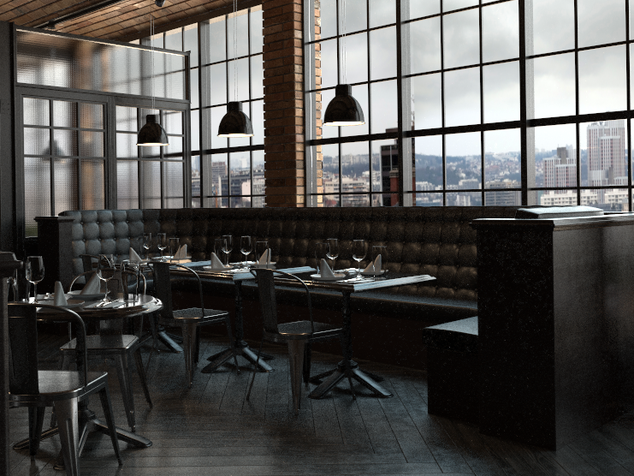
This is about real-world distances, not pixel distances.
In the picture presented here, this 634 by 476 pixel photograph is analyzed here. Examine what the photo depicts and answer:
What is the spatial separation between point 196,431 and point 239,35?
5.51 meters

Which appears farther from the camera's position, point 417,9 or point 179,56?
point 179,56

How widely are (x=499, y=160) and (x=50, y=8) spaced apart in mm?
5557

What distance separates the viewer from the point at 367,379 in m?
5.05

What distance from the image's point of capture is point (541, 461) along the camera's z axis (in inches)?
148

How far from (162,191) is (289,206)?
177 centimetres

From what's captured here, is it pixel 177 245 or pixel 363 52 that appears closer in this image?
pixel 177 245

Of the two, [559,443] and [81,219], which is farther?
[81,219]

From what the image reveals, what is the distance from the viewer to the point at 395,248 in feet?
21.1

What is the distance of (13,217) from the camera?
744 cm

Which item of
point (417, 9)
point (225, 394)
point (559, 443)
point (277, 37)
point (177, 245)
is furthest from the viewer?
point (277, 37)

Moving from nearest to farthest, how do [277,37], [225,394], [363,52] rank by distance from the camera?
[225,394] → [363,52] → [277,37]

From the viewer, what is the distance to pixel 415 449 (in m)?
3.93

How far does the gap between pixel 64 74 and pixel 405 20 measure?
359 centimetres

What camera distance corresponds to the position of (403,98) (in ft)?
23.0

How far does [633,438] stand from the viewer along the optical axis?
13.4 ft

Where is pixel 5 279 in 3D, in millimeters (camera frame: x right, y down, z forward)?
(-737, 98, 1773)

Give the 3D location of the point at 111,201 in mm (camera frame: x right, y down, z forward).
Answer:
(-2256, -399, 8242)

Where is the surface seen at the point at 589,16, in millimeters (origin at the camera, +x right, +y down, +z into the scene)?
(2097, -1702, 5852)

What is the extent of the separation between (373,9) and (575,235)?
3.98 m

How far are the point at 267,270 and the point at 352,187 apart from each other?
307 cm

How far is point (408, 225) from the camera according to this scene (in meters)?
6.39

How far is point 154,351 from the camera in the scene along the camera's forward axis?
6.48 meters
